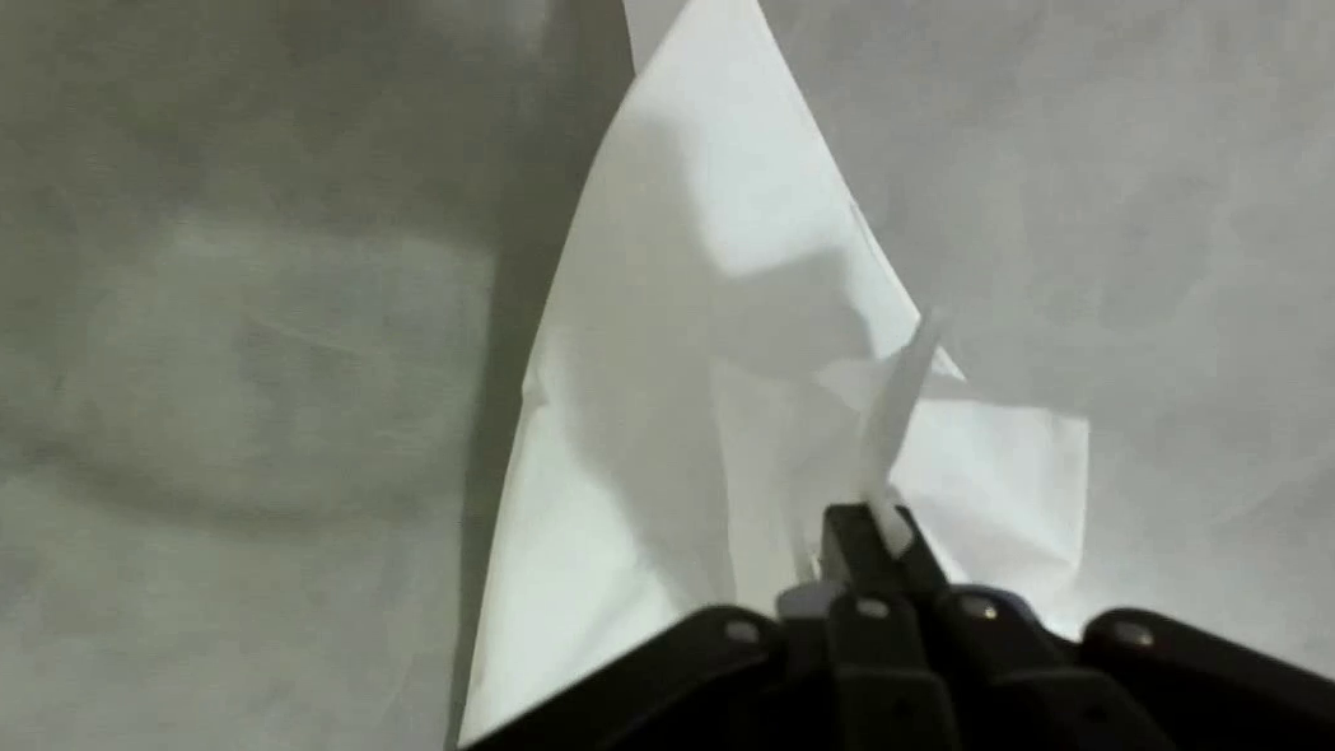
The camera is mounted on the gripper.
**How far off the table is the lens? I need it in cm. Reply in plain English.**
The camera is at 30.4 centimetres.

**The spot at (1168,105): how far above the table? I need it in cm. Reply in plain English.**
Its height is 0.0 centimetres.

